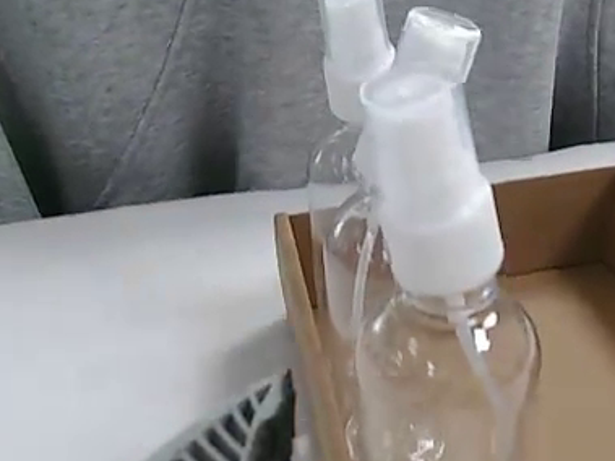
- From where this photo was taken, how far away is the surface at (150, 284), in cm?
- Approximately 34.6cm
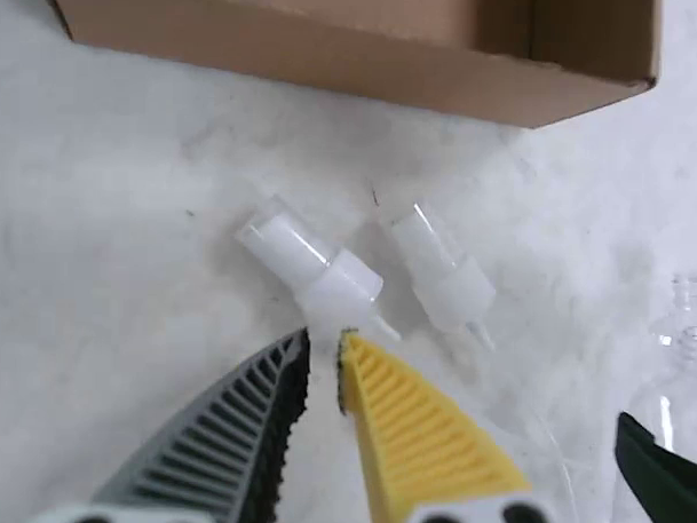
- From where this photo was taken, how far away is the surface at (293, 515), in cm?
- Approximately 16.9cm
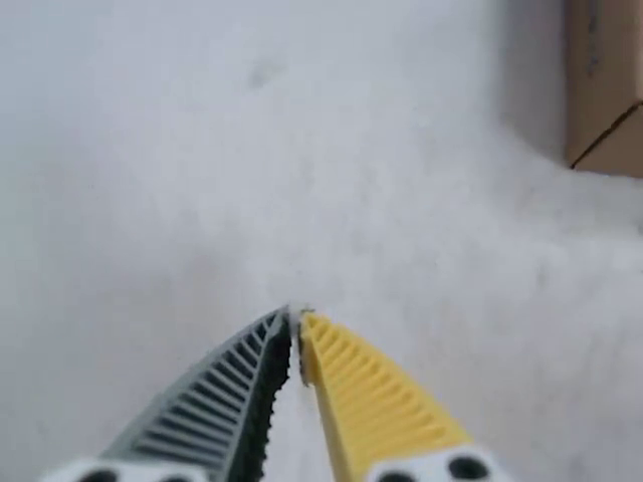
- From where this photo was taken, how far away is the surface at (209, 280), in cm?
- Approximately 18.9cm
